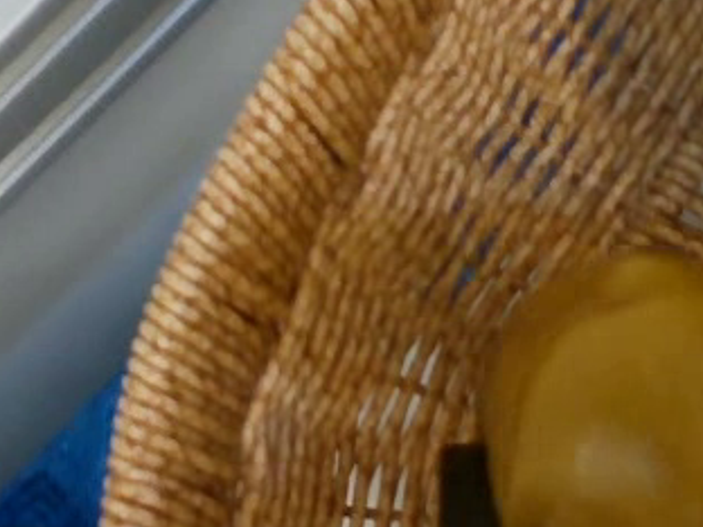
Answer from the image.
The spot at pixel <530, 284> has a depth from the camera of 23.9 cm.
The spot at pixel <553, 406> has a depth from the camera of 15.5 cm.
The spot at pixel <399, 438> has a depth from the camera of 23.8 cm.
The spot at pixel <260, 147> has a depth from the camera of 19.2 cm.
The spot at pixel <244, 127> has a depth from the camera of 19.3 cm.
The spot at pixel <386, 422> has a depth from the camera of 23.5 cm.
